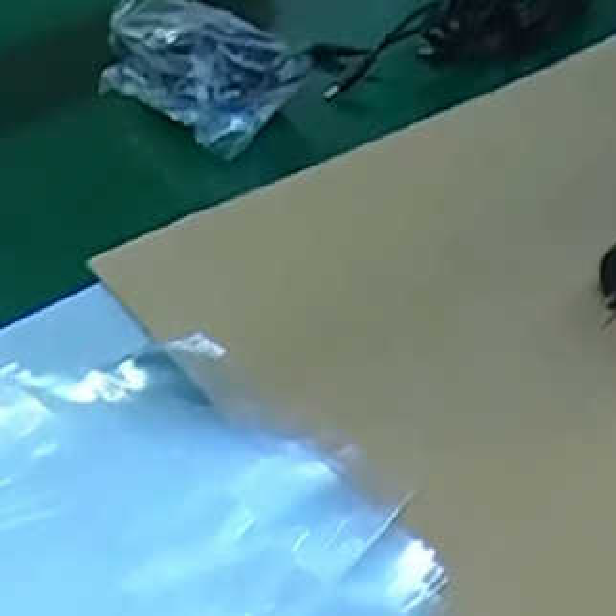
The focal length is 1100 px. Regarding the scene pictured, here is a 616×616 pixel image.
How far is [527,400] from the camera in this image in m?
0.484

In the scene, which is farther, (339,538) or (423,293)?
(423,293)

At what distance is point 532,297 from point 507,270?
0.018 meters

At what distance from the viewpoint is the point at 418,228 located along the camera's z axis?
510 mm

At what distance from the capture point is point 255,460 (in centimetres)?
42.1

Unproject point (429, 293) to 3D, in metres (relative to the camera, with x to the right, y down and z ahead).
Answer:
(0.056, -0.007, 0.506)

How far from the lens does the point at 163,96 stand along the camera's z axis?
0.618 meters

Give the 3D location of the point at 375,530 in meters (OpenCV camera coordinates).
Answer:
(0.024, 0.079, 0.388)

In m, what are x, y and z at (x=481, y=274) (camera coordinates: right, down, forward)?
(0.079, -0.015, 0.499)

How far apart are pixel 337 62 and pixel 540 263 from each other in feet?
0.796

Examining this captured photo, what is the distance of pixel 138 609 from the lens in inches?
14.67

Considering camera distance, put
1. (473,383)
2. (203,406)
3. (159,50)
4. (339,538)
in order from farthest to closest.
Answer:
(159,50)
(473,383)
(203,406)
(339,538)

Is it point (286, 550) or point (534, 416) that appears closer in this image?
point (286, 550)

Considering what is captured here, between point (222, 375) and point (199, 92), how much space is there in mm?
206

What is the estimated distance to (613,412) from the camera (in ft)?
1.527

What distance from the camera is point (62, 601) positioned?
374 millimetres

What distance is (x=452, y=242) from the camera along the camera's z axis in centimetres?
50.7

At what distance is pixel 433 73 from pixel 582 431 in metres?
0.291

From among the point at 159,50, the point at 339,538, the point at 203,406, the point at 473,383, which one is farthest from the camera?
the point at 159,50

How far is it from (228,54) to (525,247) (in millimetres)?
205

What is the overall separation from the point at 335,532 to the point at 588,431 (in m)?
0.141

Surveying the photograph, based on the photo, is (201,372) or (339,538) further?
(201,372)

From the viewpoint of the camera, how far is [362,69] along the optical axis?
0.653 meters
